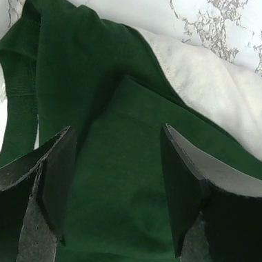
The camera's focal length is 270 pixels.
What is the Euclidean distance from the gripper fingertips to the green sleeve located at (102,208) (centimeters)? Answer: 8.7 cm.
